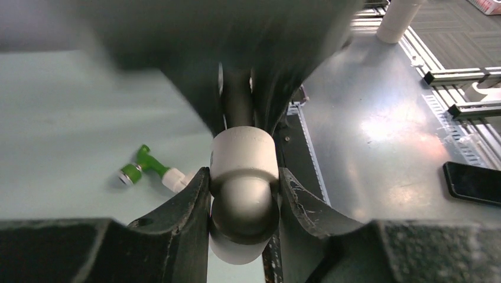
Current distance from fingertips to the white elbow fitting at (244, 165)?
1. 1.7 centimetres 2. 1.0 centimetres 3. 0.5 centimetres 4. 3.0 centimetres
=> 4
